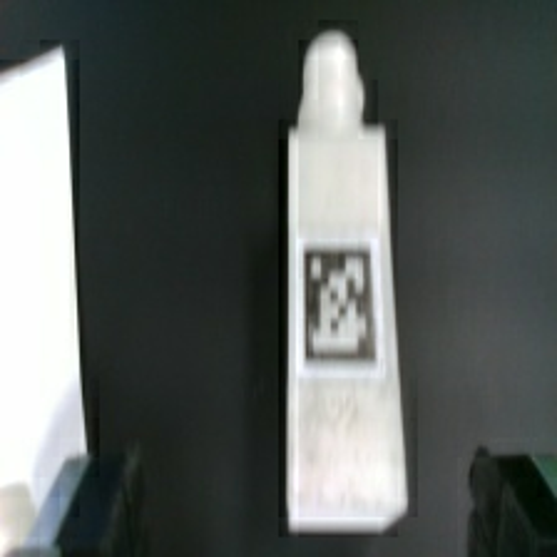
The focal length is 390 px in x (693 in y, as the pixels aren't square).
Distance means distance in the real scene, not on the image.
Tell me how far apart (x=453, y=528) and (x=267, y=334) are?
0.07 metres

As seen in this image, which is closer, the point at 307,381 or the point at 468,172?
the point at 307,381

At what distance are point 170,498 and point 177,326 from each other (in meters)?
0.03

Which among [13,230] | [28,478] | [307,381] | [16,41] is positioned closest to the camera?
[307,381]

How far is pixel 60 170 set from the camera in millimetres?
155

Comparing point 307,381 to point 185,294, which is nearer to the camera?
point 307,381

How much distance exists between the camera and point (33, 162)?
0.509ft

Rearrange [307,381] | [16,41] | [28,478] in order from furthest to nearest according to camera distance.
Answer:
[16,41] > [28,478] > [307,381]

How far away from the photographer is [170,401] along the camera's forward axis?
0.14 m

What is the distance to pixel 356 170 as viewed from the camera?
116mm

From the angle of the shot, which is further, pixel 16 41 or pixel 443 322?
pixel 16 41

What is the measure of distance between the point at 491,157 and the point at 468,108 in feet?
0.05

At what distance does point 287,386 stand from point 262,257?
29 millimetres

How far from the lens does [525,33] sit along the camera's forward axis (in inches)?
6.53

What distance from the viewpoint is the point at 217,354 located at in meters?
0.14

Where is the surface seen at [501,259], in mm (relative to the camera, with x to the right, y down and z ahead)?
(80, -3, 145)

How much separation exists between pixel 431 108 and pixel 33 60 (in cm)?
16.7

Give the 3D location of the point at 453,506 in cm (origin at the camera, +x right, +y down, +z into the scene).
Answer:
(5.5, 4.2, 12.6)

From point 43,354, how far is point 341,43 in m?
0.12

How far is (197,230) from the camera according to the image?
15.0 centimetres

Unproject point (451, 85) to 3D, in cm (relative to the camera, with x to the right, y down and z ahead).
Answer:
(6.9, -4.3, 16.2)

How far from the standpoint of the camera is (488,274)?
0.14 metres

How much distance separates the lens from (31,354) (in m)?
0.14
